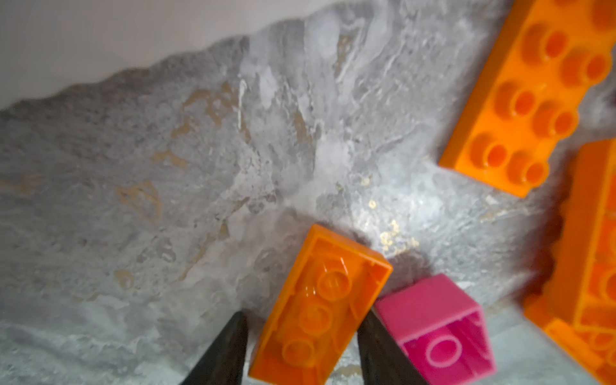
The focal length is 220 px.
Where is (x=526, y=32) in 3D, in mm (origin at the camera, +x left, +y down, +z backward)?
(-70, -48, -67)

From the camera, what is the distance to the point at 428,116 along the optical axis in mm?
80

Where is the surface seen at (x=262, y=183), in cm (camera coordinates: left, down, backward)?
(1.5, -0.5, -8.2)

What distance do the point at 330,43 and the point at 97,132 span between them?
0.276ft

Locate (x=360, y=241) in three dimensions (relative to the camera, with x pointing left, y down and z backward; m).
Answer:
(-0.025, 0.017, -0.091)

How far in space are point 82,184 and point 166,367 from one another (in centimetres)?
8.4

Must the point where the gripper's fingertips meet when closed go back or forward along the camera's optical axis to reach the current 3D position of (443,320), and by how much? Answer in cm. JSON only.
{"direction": "back", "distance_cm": 1.9}

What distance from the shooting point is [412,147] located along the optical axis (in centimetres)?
8.2

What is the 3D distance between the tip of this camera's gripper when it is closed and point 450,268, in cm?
7.1

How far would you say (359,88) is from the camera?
7.6 cm

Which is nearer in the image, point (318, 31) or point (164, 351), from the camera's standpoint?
point (318, 31)

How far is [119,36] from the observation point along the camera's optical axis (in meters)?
0.064

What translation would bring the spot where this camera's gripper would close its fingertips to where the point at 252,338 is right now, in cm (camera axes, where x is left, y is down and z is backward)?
(2.2, 0.9, -0.5)

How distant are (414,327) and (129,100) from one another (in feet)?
0.405

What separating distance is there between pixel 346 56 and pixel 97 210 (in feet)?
0.342

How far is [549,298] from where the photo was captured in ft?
0.285

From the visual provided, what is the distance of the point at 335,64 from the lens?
7.3 centimetres

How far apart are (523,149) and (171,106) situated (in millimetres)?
123

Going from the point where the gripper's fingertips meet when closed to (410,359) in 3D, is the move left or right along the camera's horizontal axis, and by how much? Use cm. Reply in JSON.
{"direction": "right", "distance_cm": 4.4}

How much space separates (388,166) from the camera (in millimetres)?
83

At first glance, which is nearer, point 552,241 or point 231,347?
point 231,347

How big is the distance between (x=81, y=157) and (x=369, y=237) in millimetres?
111

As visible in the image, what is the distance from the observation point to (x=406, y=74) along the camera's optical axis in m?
0.076

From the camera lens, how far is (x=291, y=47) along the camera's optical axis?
7.1 cm
